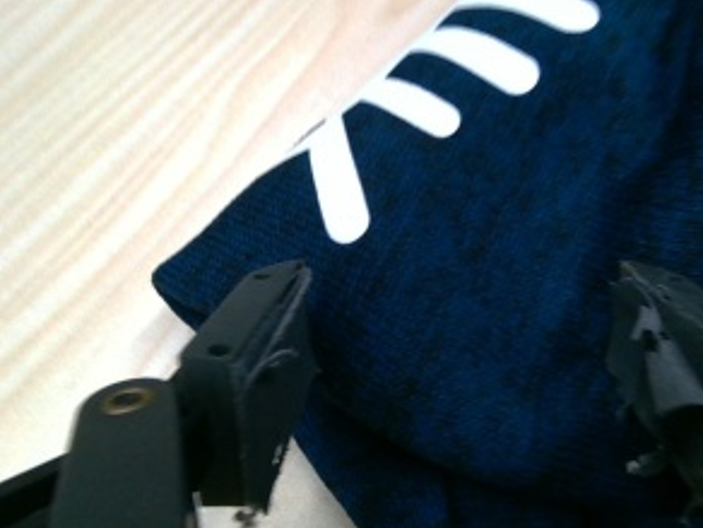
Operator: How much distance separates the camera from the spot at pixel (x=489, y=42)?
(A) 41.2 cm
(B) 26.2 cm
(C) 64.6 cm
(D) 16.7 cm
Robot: D
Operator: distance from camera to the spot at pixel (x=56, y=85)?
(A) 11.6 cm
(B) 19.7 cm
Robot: B
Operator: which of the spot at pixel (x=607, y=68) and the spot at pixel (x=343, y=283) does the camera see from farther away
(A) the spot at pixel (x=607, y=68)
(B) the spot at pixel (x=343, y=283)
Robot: A
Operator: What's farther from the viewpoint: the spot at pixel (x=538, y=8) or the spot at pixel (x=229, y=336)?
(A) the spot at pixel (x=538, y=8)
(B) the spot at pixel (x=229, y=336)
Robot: A
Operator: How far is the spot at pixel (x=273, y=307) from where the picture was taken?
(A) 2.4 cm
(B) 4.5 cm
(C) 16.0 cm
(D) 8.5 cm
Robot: D
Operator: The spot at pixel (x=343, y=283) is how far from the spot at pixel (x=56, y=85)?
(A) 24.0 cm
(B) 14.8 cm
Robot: B
